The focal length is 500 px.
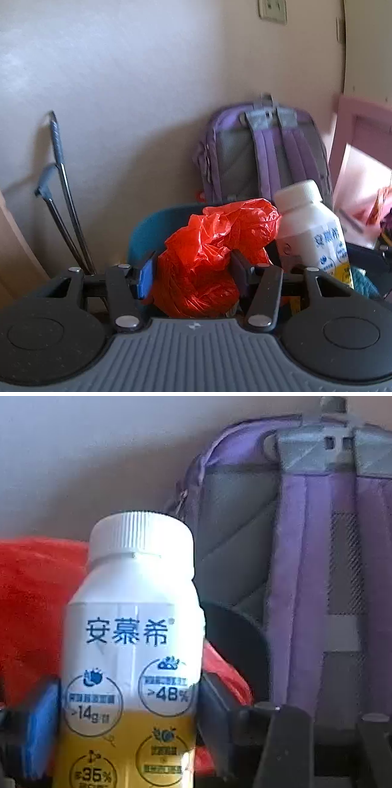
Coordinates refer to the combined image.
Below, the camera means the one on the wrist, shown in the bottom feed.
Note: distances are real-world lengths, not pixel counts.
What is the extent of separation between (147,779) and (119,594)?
5.0 cm

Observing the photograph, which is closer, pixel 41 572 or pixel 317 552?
pixel 41 572

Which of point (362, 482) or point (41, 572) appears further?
point (362, 482)

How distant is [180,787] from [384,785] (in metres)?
0.071

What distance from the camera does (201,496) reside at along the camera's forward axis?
0.490 metres

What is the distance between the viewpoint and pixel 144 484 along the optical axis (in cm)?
56.9

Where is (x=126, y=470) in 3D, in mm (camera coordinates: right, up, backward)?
(-80, 141, -561)

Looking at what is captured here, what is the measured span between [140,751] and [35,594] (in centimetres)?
7.8

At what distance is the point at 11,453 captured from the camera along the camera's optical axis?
1.778ft

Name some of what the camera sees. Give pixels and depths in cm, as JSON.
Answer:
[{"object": "bin", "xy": [243, 636], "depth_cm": 31.4}, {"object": "purple backpack", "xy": [343, 569], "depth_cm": 47.0}]

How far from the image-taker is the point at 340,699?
475 mm

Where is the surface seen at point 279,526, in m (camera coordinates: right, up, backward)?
(0.077, 0.059, -0.451)

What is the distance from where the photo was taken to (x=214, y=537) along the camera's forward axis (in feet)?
1.596

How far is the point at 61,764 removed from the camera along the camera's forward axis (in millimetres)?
126

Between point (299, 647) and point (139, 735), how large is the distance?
347 mm

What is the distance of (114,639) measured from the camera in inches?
5.12

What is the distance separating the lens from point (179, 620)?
0.439ft

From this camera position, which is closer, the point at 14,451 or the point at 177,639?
the point at 177,639
